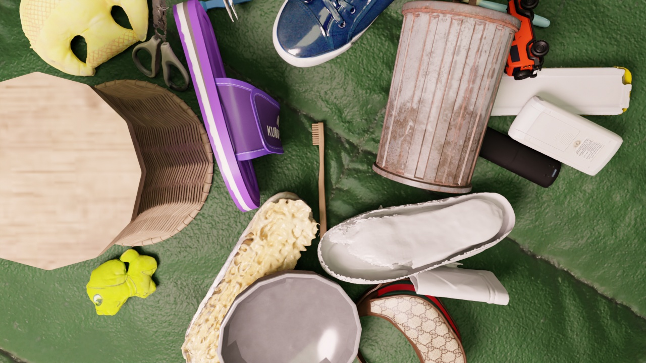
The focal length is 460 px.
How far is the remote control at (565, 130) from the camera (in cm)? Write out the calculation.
Opposite edges: (517, 114), (611, 158)
Physical span across the line of sight ≈ 13.1 cm
Apparent span = √((611 − 517)² + (158 − 114)²) = 104 px
Depth = focal length × physical span / apparent span = 460 × 13.1 / 104 = 57.9 cm
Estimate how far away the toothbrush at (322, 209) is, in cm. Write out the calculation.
Opposite edges: (317, 122), (321, 238)
Physical span across the line of sight ≈ 15.5 cm
Apparent span = √((321 − 317)² + (238 − 122)²) = 116 px
Depth = focal length × physical span / apparent span = 460 × 15.5 / 116 = 61.5 cm
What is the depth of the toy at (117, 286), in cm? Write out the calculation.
Opposite edges: (89, 298), (156, 262)
Physical span across the line of sight ≈ 10.4 cm
Apparent span = √((156 − 89)² + (298 − 262)²) = 76 px
Depth = focal length × physical span / apparent span = 460 × 10.4 / 76 = 62.9 cm
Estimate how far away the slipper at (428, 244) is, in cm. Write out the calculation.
Opposite edges: (318, 259), (515, 219)
Physical span across the line of sight ≈ 25.8 cm
Apparent span = √((515 − 318)² + (259 − 219)²) = 201 px
Depth = focal length × physical span / apparent span = 460 × 25.8 / 201 = 59.0 cm
